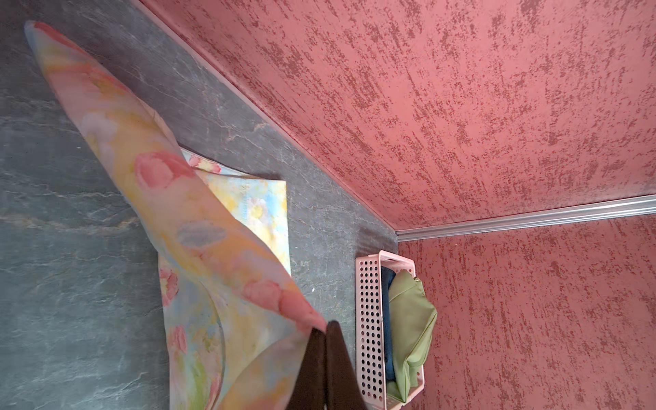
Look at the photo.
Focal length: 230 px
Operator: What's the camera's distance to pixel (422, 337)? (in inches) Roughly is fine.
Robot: 21
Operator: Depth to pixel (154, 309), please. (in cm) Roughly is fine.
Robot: 29
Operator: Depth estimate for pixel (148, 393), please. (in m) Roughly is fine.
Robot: 0.27
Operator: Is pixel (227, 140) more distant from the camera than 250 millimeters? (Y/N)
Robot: Y
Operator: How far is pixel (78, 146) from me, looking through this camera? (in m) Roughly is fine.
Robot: 0.26
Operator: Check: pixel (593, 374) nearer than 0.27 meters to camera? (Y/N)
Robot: N
